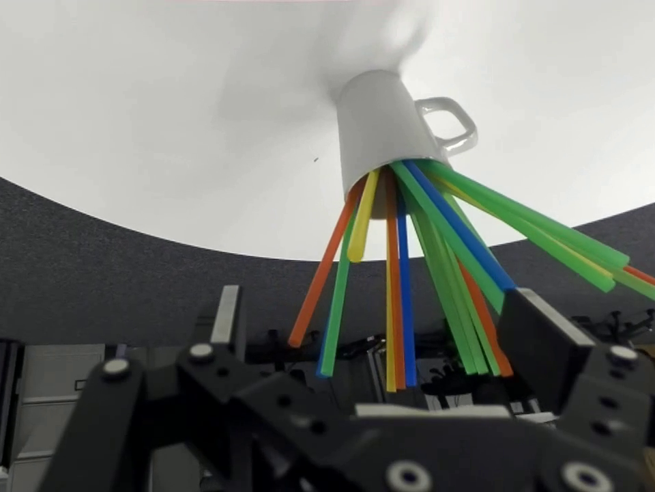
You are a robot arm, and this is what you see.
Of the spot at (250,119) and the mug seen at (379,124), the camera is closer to the mug seen at (379,124).
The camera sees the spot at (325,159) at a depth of 0.51 metres.
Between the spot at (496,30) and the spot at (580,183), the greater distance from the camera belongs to the spot at (580,183).
